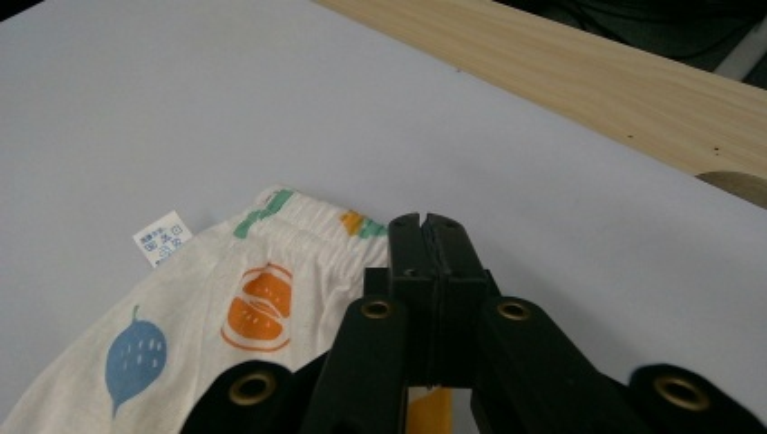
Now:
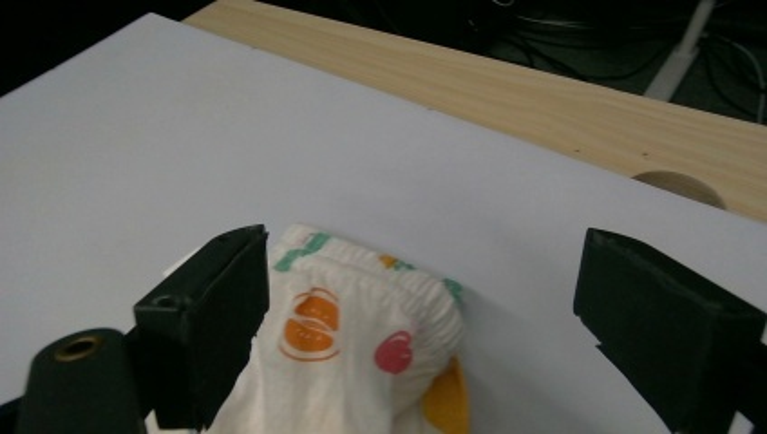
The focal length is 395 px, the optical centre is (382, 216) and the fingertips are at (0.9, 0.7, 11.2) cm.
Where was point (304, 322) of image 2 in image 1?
[253, 304]
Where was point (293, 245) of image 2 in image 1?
[258, 205]
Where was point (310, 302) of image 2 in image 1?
[262, 280]
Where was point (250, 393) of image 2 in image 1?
[185, 377]
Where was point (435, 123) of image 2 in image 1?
[464, 88]
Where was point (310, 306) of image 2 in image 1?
[262, 285]
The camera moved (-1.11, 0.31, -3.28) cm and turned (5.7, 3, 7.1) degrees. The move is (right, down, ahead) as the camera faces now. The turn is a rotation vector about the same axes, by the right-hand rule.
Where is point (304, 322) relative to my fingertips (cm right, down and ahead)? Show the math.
In image 1: (253, 304)
Lens distortion: small
Corrected for the turn = (253, 304) rotated by (-5.7, -3, -7.1) degrees = (240, 366)
Shift in x = 240 - 304 = -64 px
Pixels from centre = 240 - 382 = -142 px
Depth = (focal length × move right - pixels from centre × move ahead) / shift = (395 × (-1.11) - (-142) × (-3.28)) / (-64) = (-438.45 - 465.76) / (-64) = -904.21 / (-64) = 14.1 cm
Right of the camera = (x - centre x) × depth / focal length = (304 - 382) × 14.1 / 395 = -2.8 cm
Down from the camera = (y - centre y) × depth / focal length = (322 - 216) × 14.1 / 395 = 3.8 cm
From the fingertips = (right, down, depth) - fingertips = (-2.8, 3.8, 14.1) - (0.9, 0.7, 11.2) = (-3.7, 3.1, 2.9) cm
Is that point where the fingertips would close? no
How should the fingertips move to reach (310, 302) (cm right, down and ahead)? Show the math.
In image 1: (262, 280)
Lens distortion: small
Corrected for the turn = (262, 280) rotated by (-5.7, -3, -7.1) degrees = (248, 339)
Shift in x = 248 - 310 = -62 px
Pixels from centre = 248 - 382 = -134 px
Depth = (focal length × move right - pixels from centre × move ahead) / shift = (395 × (-1.11) - (-134) × (-3.28)) / (-62) = (-438.45 - 439.52) / (-62) = -877.97 / (-62) = 14.2 cm
Right of the camera = (x - centre x) × depth / focal length = (310 - 382) × 14.2 / 395 = -2.6 cm
Down from the camera = (y - centre y) × depth / focal length = (302 - 216) × 14.2 / 395 = 3.1 cm
From the fingertips = (right, down, depth) - fingertips = (-2.6, 3.1, 14.2) - (0.9, 0.7, 11.2) = (-3.5, 2.4, 3.0) cm
Is that point where the fingertips would close? no
